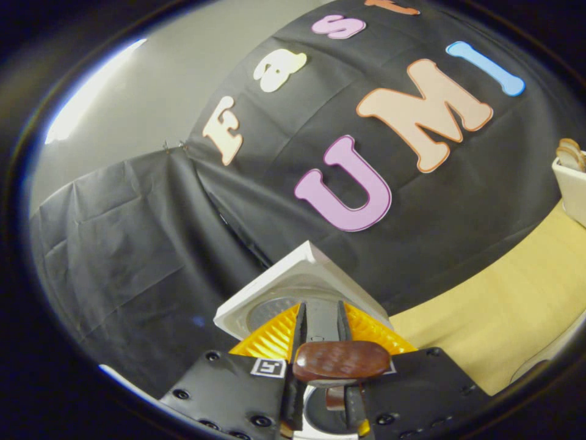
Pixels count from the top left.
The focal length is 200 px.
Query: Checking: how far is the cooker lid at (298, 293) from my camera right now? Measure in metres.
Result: Looks like 0.218 metres.
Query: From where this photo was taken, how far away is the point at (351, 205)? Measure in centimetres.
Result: Maybe 60.4 centimetres.
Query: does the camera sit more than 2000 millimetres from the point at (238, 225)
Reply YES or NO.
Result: NO
